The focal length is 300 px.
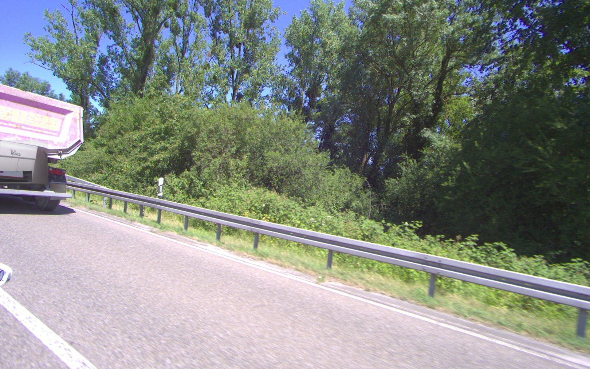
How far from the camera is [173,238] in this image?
7.85 m

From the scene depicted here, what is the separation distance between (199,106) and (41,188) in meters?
8.91

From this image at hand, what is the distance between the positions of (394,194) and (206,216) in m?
15.4

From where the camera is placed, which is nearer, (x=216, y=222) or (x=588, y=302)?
(x=588, y=302)

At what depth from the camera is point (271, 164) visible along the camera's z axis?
44.4ft

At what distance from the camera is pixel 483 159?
10426 millimetres

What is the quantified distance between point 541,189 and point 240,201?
34.8 ft

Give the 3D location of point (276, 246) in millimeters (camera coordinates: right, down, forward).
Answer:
(-601, 1533, 8990)

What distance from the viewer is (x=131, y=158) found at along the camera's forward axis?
1669 centimetres

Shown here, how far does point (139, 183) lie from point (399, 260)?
13200mm

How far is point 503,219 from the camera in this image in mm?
10591

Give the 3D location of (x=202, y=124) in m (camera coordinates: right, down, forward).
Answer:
(-4.47, -3.11, 14.45)

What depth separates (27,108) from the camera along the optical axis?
6945 millimetres

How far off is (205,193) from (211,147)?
3251 millimetres

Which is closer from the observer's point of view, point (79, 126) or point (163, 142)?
point (79, 126)

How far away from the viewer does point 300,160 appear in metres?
15.1

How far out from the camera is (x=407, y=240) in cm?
860

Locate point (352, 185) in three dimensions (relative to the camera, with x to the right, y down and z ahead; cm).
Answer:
(359, -42, 1930)

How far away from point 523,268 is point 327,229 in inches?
192

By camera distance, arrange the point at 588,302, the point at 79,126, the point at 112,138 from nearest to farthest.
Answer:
the point at 588,302
the point at 79,126
the point at 112,138

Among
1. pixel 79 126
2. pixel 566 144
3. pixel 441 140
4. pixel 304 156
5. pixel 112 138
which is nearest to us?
pixel 79 126

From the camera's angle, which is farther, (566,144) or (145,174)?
(145,174)

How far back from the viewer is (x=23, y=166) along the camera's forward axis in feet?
24.7
